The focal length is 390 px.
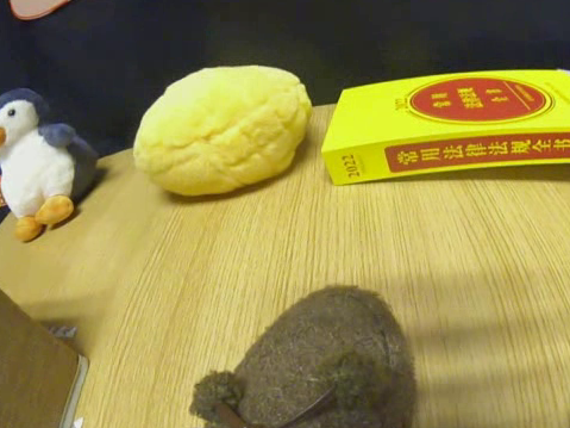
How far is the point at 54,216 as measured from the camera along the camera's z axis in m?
0.437

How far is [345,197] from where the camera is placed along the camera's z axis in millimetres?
327

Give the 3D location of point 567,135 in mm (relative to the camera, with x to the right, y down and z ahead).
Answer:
(214, -90, 252)

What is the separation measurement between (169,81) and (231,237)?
45.0 centimetres

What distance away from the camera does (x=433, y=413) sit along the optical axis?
0.518 ft

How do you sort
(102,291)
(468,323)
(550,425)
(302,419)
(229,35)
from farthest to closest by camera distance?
1. (229,35)
2. (102,291)
3. (468,323)
4. (550,425)
5. (302,419)

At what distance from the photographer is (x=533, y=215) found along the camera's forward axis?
258mm

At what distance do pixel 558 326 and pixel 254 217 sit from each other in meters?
0.252

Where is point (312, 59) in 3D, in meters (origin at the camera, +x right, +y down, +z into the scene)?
(0.027, -0.273, 0.554)

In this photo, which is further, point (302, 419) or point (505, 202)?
point (505, 202)

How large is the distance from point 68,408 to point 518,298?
0.312 m

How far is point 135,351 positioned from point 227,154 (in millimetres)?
191

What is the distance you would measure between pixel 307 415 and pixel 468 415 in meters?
0.101

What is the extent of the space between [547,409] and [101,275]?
366 mm

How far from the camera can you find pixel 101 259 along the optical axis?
0.359m

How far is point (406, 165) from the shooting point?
314 mm

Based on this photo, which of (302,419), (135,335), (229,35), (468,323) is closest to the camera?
(302,419)

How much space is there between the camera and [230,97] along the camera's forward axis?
32.3 cm

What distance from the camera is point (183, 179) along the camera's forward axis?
344 millimetres

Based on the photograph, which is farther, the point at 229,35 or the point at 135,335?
the point at 229,35

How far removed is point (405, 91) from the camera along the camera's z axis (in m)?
0.397

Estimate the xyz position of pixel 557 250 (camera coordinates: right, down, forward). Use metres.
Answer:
(0.187, 0.019, 0.224)

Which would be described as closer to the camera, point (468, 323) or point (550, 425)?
point (550, 425)
